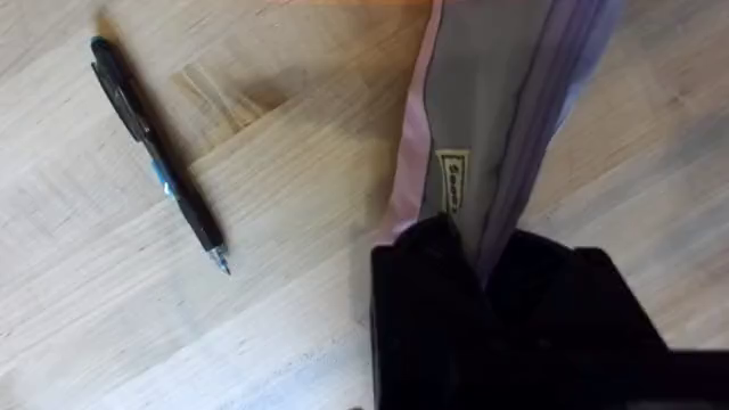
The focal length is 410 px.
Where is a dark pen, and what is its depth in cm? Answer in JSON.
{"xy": [112, 72], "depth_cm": 22.6}
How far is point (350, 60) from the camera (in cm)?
23.8
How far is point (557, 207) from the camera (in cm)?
25.7
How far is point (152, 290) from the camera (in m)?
0.256
